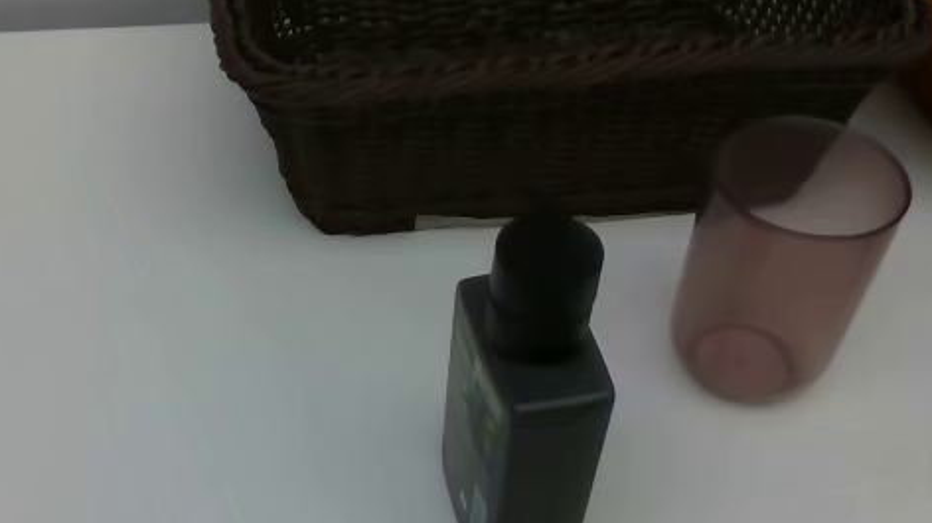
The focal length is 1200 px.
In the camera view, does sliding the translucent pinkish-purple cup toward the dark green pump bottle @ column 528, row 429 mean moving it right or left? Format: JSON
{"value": "left"}
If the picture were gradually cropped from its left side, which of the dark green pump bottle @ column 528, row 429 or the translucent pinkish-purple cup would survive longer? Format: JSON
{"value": "the translucent pinkish-purple cup"}
